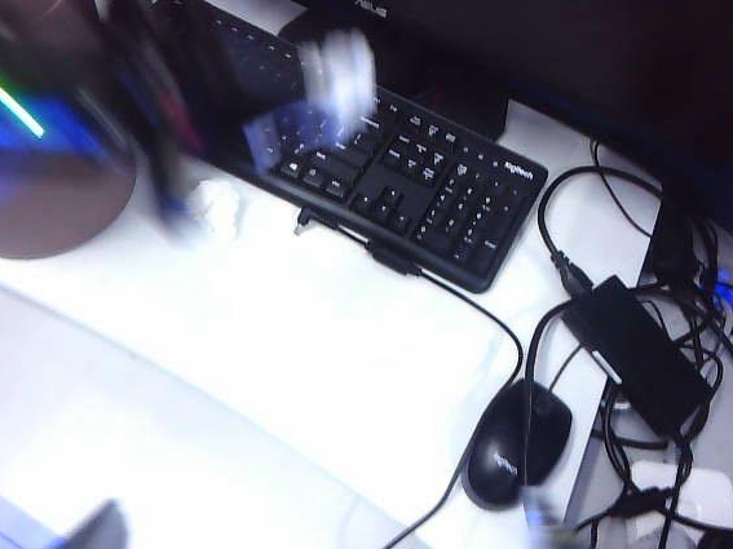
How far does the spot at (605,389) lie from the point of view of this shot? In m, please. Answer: 0.518 m.
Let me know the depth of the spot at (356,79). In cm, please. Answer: 29.8 cm.
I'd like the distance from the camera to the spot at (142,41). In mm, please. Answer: 217 mm.
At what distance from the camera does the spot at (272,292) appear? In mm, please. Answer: 517 mm.
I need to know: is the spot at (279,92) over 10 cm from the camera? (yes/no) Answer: Yes.
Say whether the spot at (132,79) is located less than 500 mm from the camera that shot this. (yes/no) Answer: Yes.
